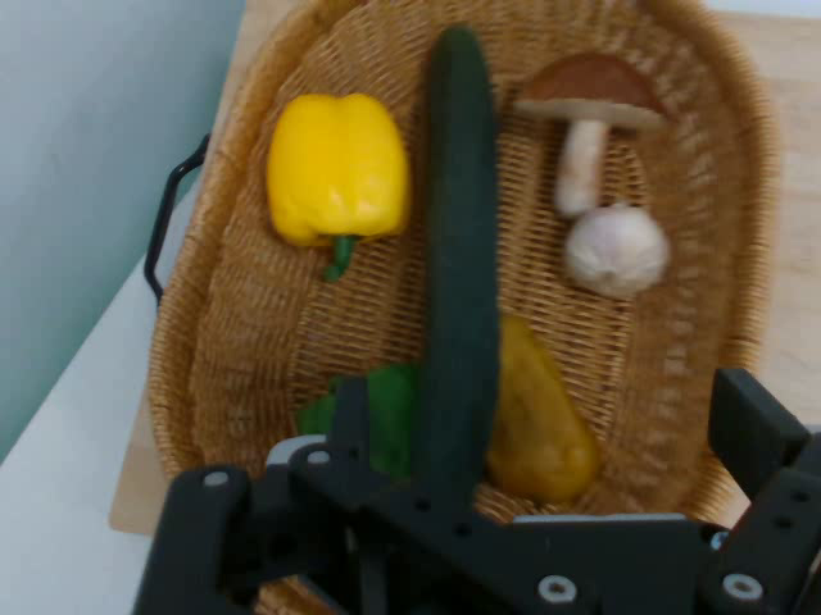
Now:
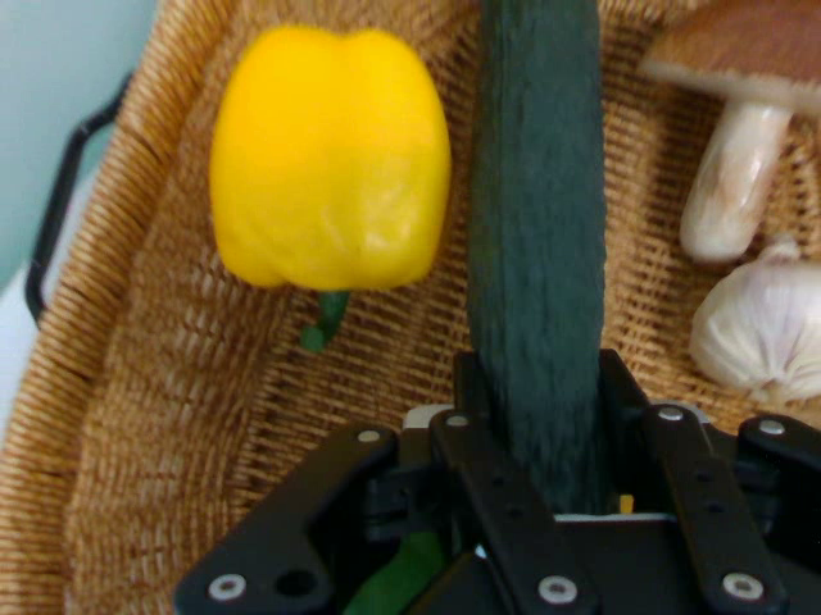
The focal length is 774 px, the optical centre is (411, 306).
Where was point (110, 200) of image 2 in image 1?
[213, 191]
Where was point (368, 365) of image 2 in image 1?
[368, 300]
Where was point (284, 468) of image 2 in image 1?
[318, 368]
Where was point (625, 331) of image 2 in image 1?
[529, 266]
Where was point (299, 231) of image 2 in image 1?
[319, 201]
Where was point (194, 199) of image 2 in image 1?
[255, 200]
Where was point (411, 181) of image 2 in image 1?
[382, 170]
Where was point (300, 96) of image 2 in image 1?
[317, 129]
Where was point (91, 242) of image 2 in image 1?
[203, 213]
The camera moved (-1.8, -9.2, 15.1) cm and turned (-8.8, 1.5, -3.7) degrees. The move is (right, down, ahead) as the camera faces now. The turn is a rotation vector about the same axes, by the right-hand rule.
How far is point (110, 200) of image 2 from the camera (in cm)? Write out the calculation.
Match in image 1: (213, 191)
Lens distortion: small
With the camera's turn undone = (213, 191) rotated by (8.8, -1.5, 3.7) degrees = (196, 50)
Parallax in y = 50 - 200 = -150 px
Pixels from centre = 50 - 306 = -256 px
Depth = (focal length * move down - pixels from centre * move ahead) / parallax = (774 * (-9.2) - (-256) * 15.1) / (-150) = (-7120.8 - (-3865.6)) / (-150) = -3255.2 / (-150) = 21.7 cm
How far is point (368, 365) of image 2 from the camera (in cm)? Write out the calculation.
Match in image 1: (368, 300)
Lens distortion: small
With the camera's turn undone = (368, 300) rotated by (8.8, -1.5, 3.7) degrees = (351, 176)
Parallax in y = 176 - 365 = -189 px
Pixels from centre = 176 - 306 = -130 px
Depth = (focal length * move down - pixels from centre * move ahead) / parallax = (774 * (-9.2) - (-130) * 15.1) / (-189) = (-7120.8 - (-1963)) / (-189) = -5157.8 / (-189) = 27.3 cm
